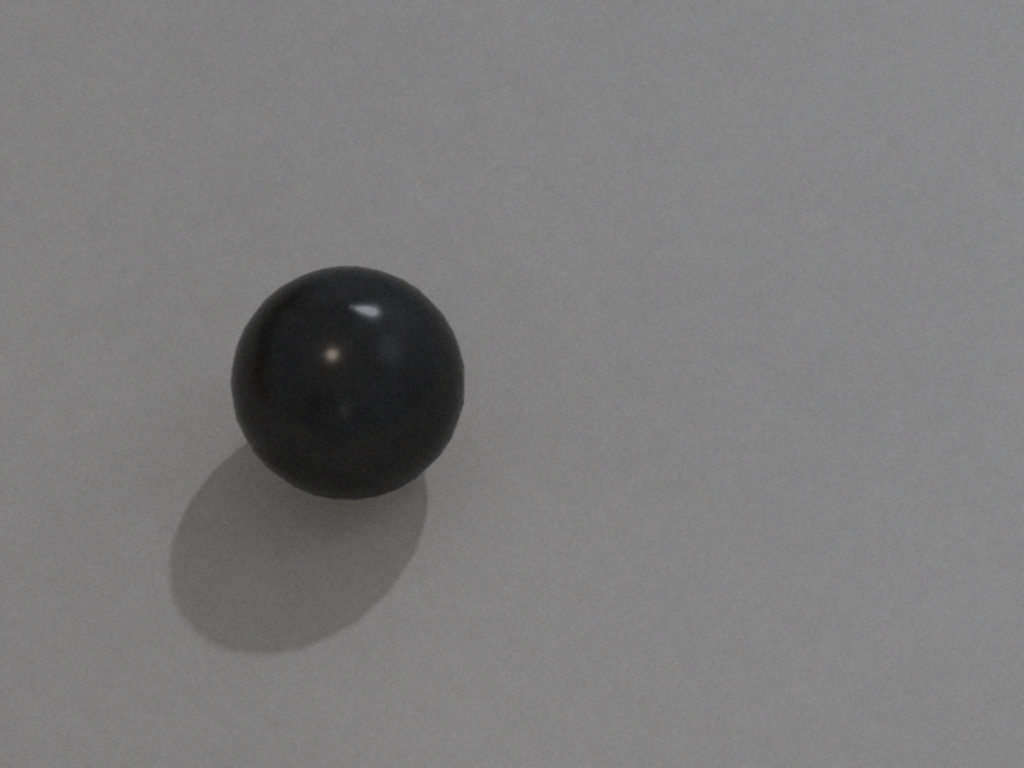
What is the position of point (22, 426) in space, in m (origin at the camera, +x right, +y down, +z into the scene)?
(-0.087, 0.008, 0.436)

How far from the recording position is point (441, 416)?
1.335 feet

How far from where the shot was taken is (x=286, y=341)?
0.401 meters

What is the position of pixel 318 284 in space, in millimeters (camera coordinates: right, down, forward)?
(-32, -17, 407)

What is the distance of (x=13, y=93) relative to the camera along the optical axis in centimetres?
49.1

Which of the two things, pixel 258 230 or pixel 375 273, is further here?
pixel 258 230

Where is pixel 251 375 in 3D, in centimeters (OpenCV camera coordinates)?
(-4.3, -0.1, 40.4)

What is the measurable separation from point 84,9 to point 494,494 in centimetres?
15.2

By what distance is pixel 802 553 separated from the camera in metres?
0.419

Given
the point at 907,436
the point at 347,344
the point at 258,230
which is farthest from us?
the point at 258,230

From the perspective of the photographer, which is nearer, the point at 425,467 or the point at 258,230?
the point at 425,467

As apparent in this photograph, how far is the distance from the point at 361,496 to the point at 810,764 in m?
0.087

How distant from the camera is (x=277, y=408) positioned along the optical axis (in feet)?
1.315

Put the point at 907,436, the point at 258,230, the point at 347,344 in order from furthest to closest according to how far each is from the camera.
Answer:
1. the point at 258,230
2. the point at 907,436
3. the point at 347,344

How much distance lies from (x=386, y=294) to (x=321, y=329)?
1.3cm

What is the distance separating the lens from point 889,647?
1.336ft

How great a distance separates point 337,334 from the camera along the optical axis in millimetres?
399

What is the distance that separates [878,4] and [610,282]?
0.319 feet

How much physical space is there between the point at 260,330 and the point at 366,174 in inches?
3.12

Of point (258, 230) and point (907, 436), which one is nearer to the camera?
point (907, 436)

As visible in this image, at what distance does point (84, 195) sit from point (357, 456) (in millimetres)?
103

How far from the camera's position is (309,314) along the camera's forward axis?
401 mm

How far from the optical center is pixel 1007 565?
16.46 inches
